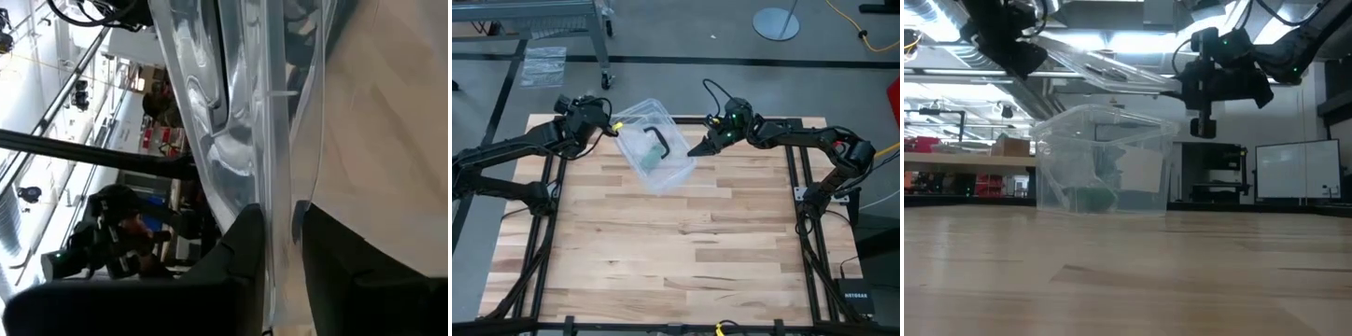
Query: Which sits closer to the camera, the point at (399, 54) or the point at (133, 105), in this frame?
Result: point at (399, 54)
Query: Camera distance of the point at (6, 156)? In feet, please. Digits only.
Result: 10.9
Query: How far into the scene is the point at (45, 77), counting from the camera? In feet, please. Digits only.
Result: 12.7
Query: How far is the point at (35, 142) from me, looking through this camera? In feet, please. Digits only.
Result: 2.2
